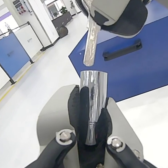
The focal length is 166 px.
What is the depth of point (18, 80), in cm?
446.5
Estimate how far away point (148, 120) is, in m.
0.492
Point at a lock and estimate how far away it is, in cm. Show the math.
Position in the image: (94, 96)
Edge pixels: (91, 145), (94, 70)
Size in the image = √((94 − 91)² + (145 − 70)²) = 75 px
Actual size ≈ 5.2 cm
Depth = focal length × actual size ÷ size in the image = 166 × 5.2 ÷ 75 = 11.5 cm
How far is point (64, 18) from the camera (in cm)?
696.1
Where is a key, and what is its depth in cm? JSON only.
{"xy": [90, 45], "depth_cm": 12.0}
